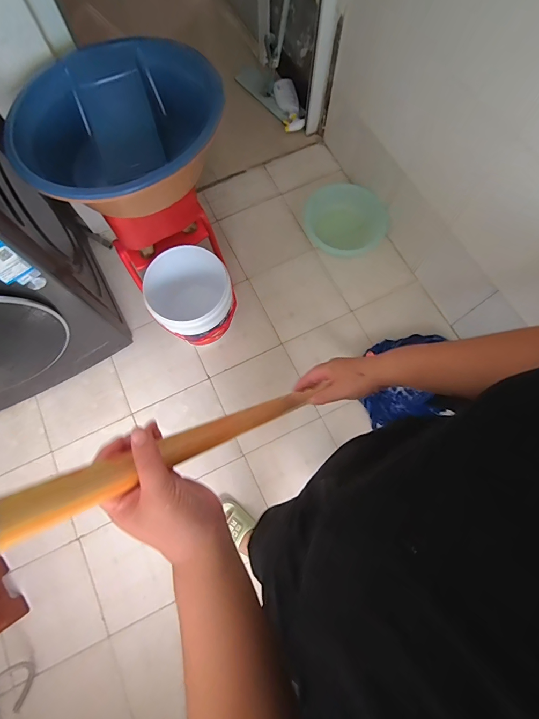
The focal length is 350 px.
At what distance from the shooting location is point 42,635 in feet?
3.64

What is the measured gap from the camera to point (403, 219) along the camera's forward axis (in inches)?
50.10

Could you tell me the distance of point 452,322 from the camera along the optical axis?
4.525 feet

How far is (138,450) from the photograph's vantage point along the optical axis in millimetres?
268

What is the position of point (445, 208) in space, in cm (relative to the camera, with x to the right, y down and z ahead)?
(52.2, -45.1, 105.7)

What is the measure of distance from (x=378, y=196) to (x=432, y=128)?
38.4 centimetres

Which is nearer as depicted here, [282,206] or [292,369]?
[292,369]

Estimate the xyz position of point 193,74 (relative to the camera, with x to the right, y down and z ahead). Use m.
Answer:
(-0.189, -0.702, 0.826)

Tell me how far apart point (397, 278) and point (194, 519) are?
4.367ft

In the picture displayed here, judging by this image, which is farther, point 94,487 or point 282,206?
point 282,206

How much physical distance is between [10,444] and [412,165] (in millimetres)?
1659

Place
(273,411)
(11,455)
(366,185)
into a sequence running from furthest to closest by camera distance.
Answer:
(366,185)
(11,455)
(273,411)

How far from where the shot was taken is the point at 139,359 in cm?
131.0

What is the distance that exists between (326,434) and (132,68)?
3.979 feet

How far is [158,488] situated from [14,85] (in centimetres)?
121.1

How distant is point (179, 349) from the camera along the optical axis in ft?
4.38

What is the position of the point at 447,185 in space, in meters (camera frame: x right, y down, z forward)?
(0.506, -0.501, 1.012)

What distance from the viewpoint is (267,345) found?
1320 millimetres

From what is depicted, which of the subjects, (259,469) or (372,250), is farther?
(372,250)

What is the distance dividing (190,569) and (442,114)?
116.0cm

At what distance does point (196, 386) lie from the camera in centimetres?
130.1

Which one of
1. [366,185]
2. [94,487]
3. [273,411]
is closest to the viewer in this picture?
[94,487]

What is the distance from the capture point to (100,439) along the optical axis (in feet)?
4.05
